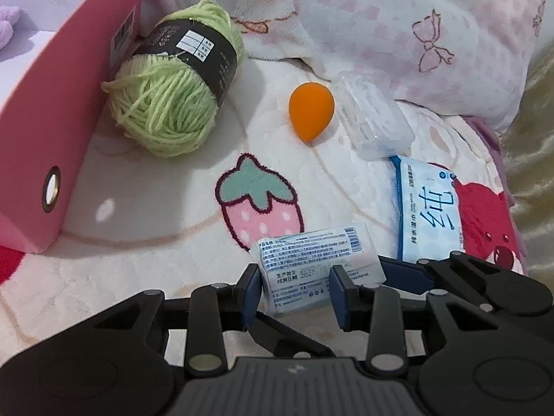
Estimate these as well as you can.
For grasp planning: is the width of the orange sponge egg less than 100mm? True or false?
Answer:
true
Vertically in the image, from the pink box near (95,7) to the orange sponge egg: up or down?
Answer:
down
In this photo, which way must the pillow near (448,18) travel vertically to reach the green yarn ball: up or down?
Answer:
down
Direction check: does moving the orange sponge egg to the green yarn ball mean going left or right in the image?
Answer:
left
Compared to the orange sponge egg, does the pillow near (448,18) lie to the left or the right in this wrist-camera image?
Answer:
right
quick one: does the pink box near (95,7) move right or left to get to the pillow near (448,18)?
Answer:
right
